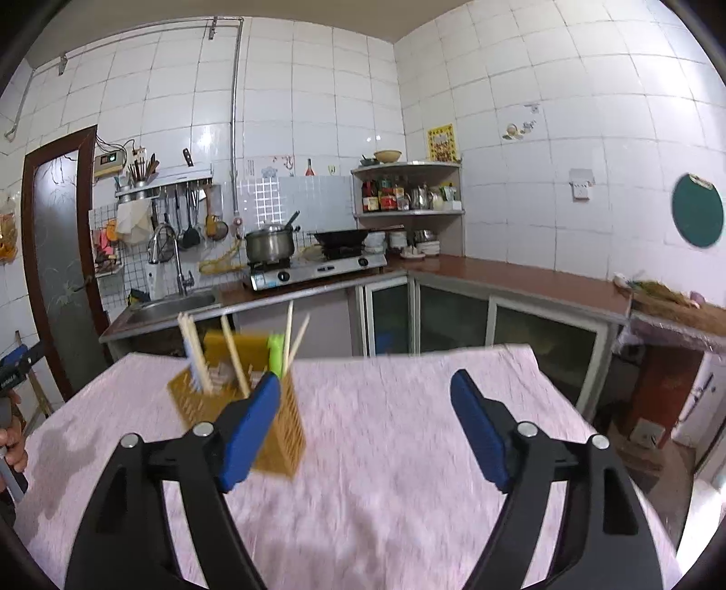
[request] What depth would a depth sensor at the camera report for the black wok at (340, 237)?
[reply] Close to 1.449 metres.
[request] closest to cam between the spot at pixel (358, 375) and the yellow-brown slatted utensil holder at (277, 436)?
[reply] The yellow-brown slatted utensil holder at (277, 436) is nearer the lens.
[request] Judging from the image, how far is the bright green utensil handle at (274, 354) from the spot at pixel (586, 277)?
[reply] My estimate is 1.477 metres.
